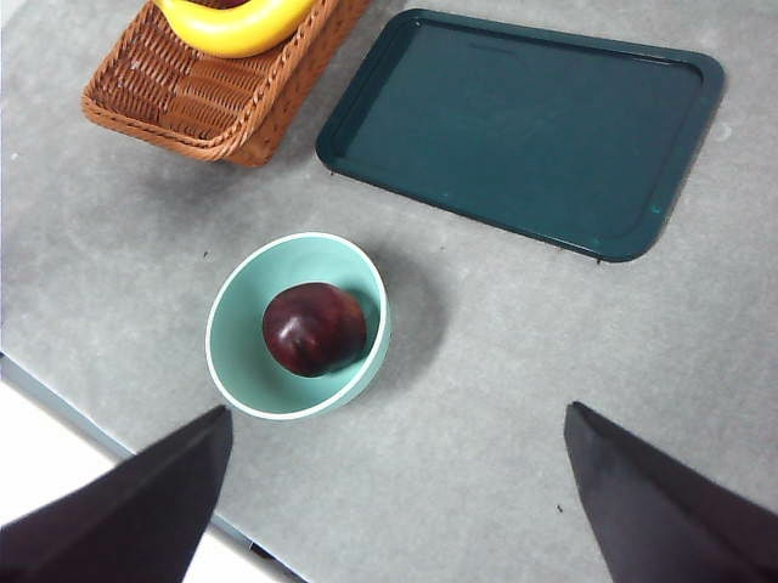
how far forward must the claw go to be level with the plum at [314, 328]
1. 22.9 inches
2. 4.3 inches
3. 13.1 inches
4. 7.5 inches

4

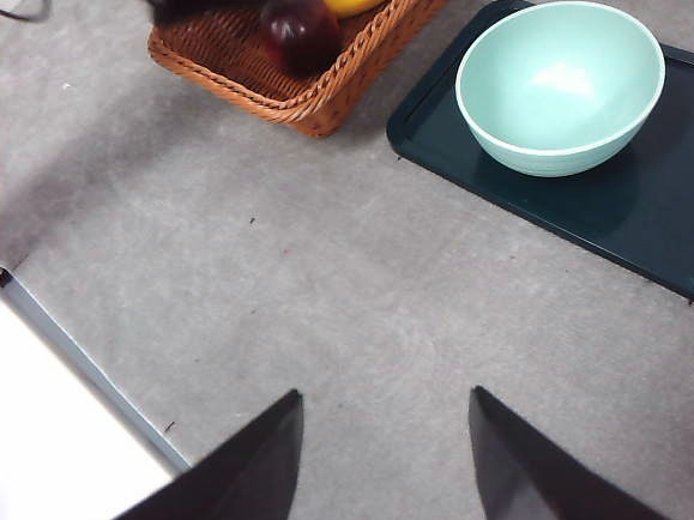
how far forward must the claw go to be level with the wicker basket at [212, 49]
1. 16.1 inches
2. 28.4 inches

1

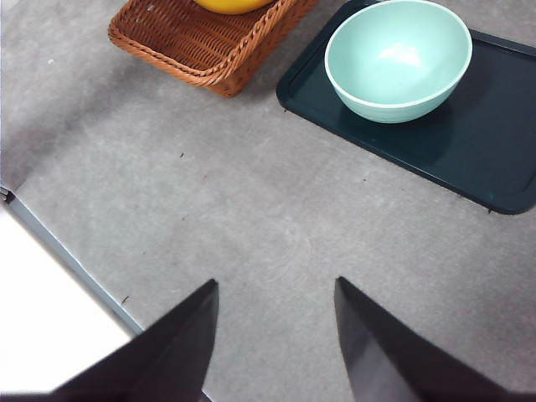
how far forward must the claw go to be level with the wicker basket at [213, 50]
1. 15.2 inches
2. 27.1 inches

1

